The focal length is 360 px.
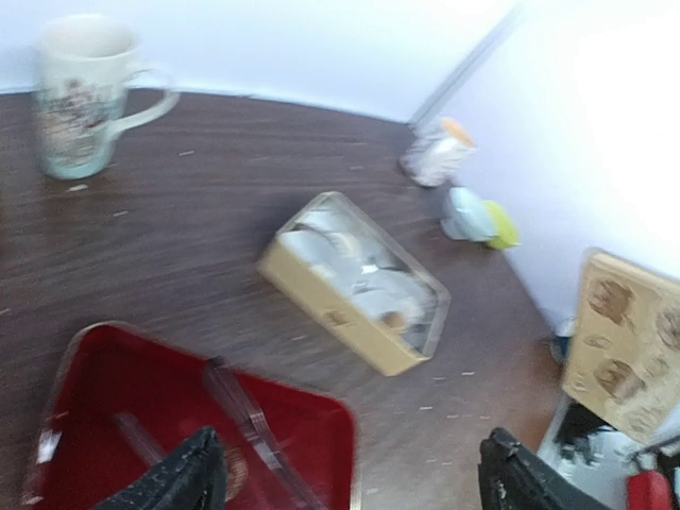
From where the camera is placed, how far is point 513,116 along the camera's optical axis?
2.370ft

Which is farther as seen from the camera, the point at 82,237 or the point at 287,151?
the point at 287,151

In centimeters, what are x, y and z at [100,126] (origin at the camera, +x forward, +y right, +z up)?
(24.8, -22.1, 12.3)

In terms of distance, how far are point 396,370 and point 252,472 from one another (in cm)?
18.2

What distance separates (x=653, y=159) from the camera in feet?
1.719

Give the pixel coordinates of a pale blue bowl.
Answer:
(468,213)

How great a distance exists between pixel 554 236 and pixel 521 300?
7.21 inches

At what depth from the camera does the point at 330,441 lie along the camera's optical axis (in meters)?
0.289

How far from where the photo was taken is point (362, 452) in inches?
11.86

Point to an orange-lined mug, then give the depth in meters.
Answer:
(436, 154), 0.616 meters

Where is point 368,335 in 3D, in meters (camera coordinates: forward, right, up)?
(0.343, 0.018, -0.068)

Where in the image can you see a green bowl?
(502, 225)

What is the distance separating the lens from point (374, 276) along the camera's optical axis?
0.431 metres

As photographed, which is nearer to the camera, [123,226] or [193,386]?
[193,386]

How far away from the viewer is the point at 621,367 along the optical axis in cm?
23.2

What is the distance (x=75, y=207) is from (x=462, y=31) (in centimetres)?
79.3

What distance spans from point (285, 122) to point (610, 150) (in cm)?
65.3

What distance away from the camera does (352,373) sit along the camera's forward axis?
0.346 metres

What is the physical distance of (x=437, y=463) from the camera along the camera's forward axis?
337mm

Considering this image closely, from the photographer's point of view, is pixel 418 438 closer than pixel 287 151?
Yes
